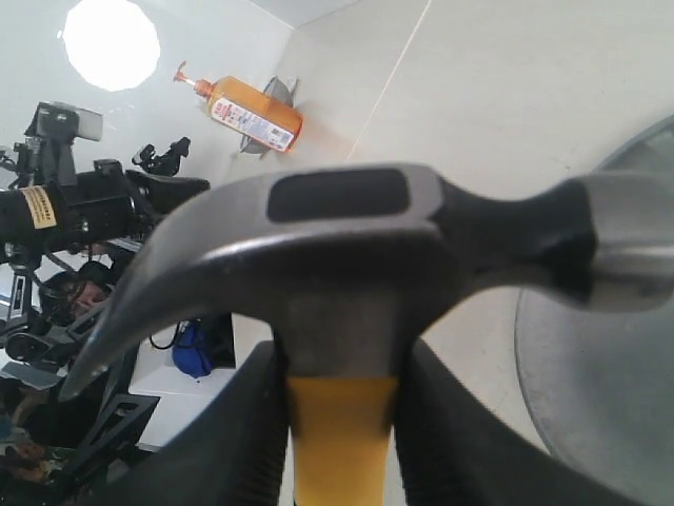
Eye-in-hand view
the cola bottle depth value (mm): Can't see any cola bottle
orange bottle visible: Yes
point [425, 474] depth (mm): 88
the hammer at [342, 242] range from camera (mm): 69
